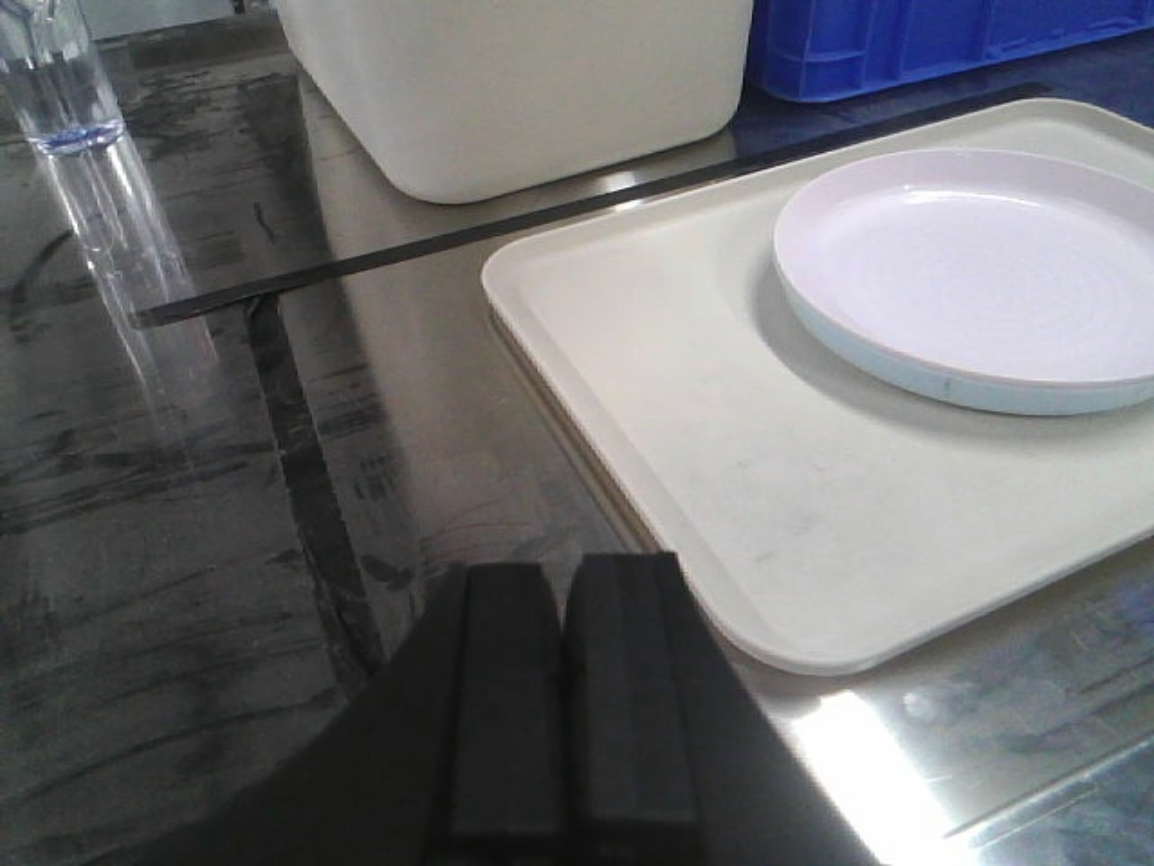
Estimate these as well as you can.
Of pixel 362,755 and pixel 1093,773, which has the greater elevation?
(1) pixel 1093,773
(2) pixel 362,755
2
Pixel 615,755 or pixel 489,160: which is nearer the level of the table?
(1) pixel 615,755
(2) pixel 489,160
2
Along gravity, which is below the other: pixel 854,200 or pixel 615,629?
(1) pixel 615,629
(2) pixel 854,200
2
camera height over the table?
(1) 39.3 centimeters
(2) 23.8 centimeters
2
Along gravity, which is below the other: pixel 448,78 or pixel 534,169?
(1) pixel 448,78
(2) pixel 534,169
2
